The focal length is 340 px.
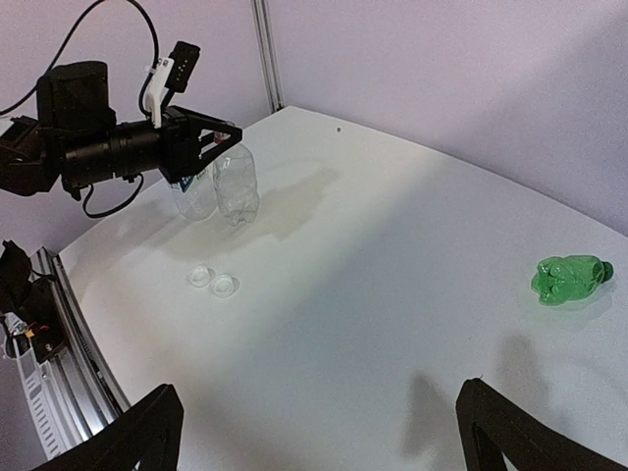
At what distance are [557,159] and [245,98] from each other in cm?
76.6

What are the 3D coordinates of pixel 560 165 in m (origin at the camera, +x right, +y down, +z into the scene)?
(0.443, -0.125, 0.484)

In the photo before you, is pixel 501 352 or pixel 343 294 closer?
pixel 501 352

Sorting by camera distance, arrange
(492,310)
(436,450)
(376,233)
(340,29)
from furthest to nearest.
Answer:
(340,29)
(376,233)
(492,310)
(436,450)

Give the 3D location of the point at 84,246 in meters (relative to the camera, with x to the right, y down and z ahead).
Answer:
(-0.464, 0.025, 0.563)

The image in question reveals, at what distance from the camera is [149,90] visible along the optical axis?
0.971 ft

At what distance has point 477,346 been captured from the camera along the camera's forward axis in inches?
13.99

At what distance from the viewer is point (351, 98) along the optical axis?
74.2cm

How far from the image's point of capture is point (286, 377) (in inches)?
14.22

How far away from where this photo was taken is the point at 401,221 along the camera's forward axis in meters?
0.52

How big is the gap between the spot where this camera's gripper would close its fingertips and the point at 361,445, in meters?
0.27

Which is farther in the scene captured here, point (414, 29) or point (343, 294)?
point (414, 29)

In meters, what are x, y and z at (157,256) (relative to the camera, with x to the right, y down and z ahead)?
(-0.267, 0.037, 0.522)

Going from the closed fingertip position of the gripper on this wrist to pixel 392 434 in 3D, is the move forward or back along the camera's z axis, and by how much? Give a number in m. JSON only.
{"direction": "forward", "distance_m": 0.207}

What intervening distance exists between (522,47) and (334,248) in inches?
18.07

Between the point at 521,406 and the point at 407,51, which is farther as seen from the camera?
the point at 407,51

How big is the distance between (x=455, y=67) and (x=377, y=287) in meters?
0.42

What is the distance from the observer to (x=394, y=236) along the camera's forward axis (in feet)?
1.64

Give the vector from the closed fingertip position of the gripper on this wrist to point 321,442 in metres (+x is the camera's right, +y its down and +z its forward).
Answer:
(0.005, 0.163, 0.210)

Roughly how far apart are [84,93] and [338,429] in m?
0.42

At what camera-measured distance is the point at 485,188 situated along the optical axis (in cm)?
55.6

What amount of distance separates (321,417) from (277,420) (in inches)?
1.90

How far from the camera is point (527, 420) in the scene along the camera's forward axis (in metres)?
0.06

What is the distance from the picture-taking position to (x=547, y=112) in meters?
0.45

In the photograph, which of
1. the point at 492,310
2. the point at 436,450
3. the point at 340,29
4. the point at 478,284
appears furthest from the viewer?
the point at 340,29

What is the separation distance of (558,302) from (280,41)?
32.93 inches

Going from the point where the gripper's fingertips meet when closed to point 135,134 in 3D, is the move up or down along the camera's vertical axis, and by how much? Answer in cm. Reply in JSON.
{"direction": "up", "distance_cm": 15.5}
